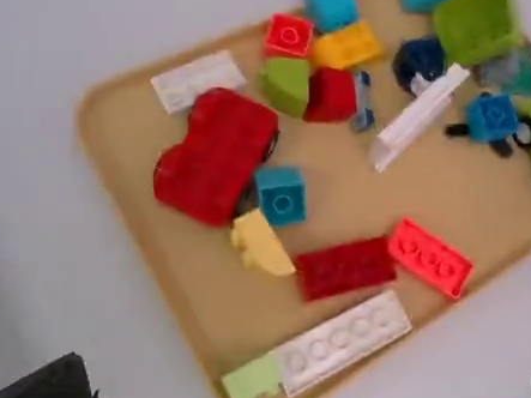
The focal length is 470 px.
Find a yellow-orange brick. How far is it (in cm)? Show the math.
Position in the image: (347, 46)
Edges: (338, 31), (352, 66)
Apparent size = √((352 − 338)² + (66 − 31)²) = 38 px
Physical size ≈ 3.1 cm
Depth = focal length × physical size / apparent size = 470 × 3.1 / 38 = 38.3 cm
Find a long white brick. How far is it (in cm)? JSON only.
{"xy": [343, 342], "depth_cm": 31.3}
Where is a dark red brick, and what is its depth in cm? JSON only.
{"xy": [345, 269], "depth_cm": 31.7}
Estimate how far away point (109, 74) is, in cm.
35.1
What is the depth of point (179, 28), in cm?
37.4
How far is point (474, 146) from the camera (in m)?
0.390
